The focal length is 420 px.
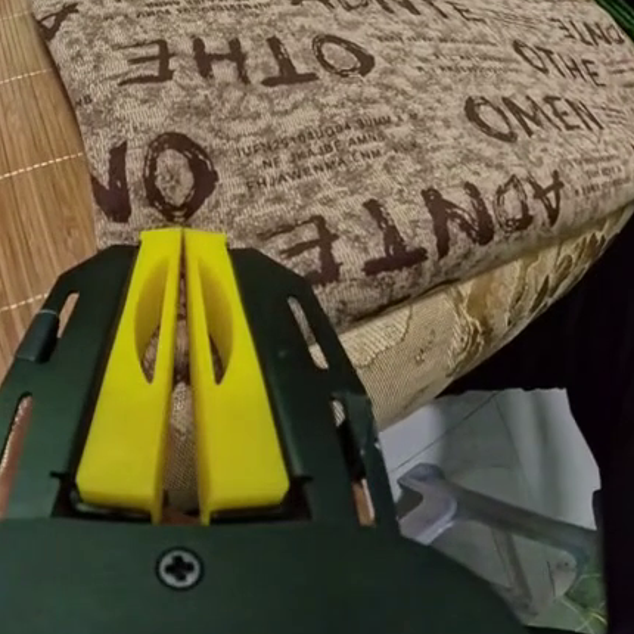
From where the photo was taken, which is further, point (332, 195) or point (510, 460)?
point (510, 460)

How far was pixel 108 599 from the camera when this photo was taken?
0.045 m

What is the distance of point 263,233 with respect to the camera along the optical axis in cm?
21.2

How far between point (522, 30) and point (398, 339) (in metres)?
0.428

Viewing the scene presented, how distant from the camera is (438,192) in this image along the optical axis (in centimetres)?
25.7

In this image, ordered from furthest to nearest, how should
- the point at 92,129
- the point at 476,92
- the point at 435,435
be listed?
1. the point at 435,435
2. the point at 476,92
3. the point at 92,129

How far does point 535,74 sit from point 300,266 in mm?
368

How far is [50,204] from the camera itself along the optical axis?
0.692 feet

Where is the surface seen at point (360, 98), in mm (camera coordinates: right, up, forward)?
(38, 148, 270)

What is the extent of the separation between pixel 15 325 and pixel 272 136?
0.189 metres

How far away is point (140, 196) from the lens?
0.187m

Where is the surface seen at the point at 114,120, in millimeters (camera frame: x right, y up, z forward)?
(-106, 107, 190)

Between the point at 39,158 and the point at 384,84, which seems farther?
the point at 384,84

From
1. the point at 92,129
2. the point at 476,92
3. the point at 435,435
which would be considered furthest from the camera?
the point at 435,435

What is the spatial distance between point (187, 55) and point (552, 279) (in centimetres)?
38.9

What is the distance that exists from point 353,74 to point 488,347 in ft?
0.837

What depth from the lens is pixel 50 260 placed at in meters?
0.204

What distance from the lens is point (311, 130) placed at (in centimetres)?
24.6

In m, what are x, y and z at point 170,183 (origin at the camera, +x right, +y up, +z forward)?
(-0.074, 0.069, 0.198)

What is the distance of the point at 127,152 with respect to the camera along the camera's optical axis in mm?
189

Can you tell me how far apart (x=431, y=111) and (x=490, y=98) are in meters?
0.081

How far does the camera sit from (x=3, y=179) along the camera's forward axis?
0.202 meters
